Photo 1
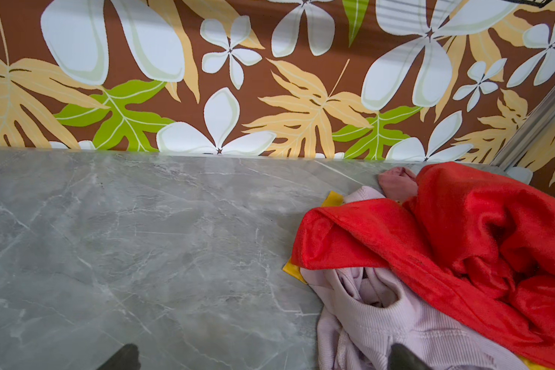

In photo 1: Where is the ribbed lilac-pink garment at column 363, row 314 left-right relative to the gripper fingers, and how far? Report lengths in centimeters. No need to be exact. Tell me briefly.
It comes to 9 centimeters right.
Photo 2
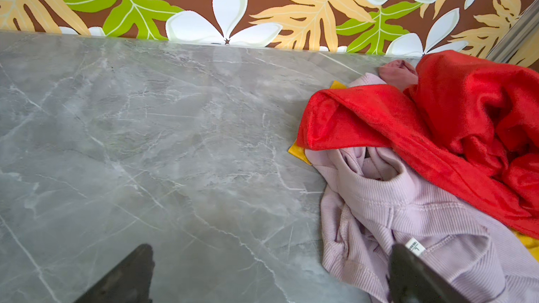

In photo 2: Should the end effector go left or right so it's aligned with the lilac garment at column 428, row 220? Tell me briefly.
Should be right.
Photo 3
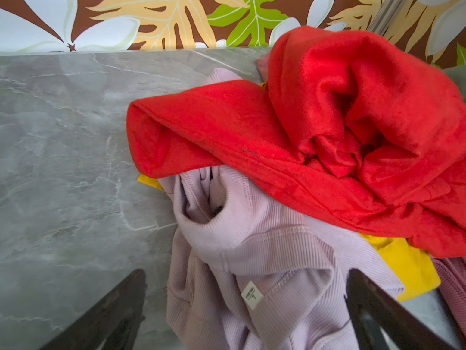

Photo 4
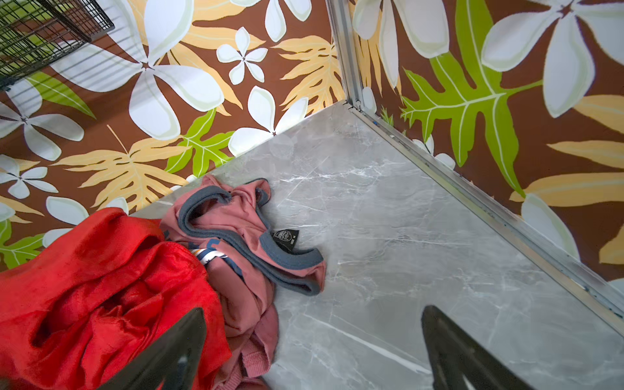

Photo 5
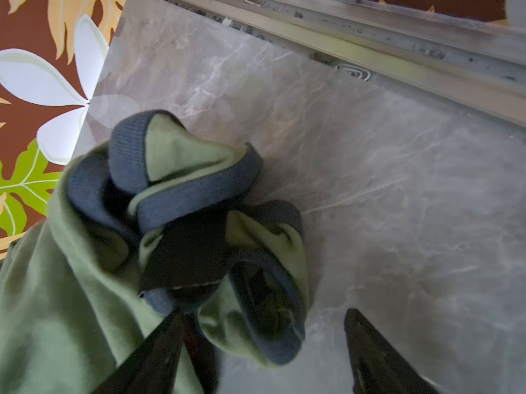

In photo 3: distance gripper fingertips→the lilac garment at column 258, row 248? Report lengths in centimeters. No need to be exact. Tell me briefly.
roughly 5 centimeters
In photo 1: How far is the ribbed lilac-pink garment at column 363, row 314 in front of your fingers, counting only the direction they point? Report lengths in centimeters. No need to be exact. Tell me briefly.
It's 9 centimeters.
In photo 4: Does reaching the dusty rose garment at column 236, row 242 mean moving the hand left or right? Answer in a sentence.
For the dusty rose garment at column 236, row 242, it's left.
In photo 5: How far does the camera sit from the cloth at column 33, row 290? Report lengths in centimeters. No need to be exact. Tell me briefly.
The cloth at column 33, row 290 sits about 11 centimeters away.
